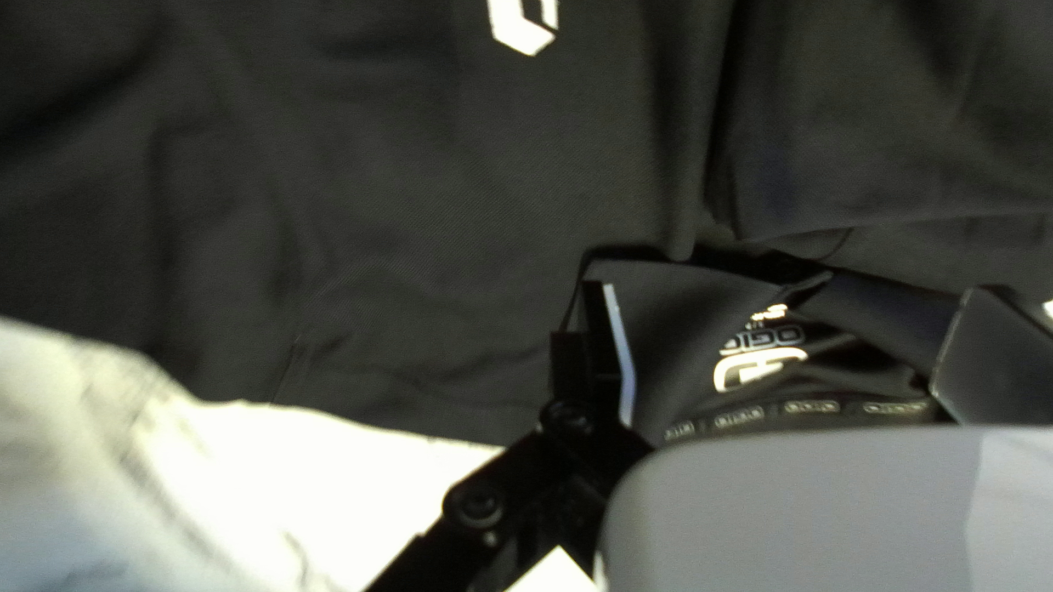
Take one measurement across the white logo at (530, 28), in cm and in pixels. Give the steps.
Actual span ≈ 2.0 cm
Endpoints: (491, 28), (557, 28)
Apparent span = 557 − 491 = 66 px
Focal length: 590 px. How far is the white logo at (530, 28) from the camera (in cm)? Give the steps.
Depth = focal length × actual span ÷ apparent span = 590 × 2.0 ÷ 66 = 17.9 cm
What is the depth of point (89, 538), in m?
0.327
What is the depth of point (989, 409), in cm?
13.0
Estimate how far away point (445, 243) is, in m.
0.221
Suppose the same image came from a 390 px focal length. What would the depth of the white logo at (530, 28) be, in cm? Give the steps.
Depth = focal length × actual span ÷ apparent span = 390 × 2.0 ÷ 66 = 11.8 cm
